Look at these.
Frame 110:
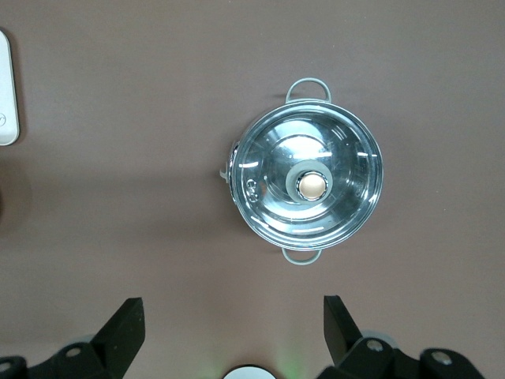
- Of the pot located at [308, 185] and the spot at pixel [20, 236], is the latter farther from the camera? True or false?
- True
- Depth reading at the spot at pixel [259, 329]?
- 27.3 inches
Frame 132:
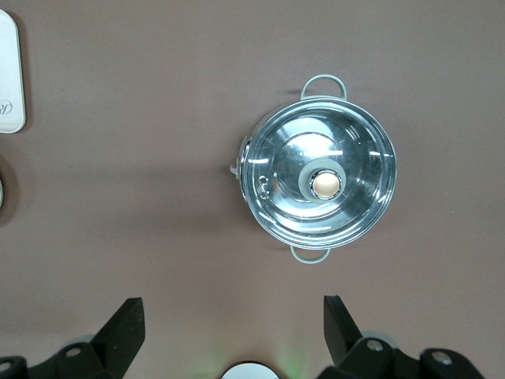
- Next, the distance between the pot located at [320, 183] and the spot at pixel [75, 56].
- 20.2 inches
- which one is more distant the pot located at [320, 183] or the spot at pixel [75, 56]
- The spot at pixel [75, 56]
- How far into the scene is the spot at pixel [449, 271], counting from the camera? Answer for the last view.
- 25.7 inches
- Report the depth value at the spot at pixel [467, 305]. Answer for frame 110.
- 26.4 inches
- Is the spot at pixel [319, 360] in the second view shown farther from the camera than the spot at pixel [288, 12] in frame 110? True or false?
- True
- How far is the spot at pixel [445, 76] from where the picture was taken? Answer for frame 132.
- 22.3 inches
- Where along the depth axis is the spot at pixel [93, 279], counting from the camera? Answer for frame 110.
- 26.5 inches
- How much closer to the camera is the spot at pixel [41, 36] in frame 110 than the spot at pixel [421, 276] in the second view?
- 3.4 inches
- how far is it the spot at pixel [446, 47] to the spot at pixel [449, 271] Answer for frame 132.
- 17.9 inches
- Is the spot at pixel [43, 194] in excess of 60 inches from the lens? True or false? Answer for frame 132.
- False
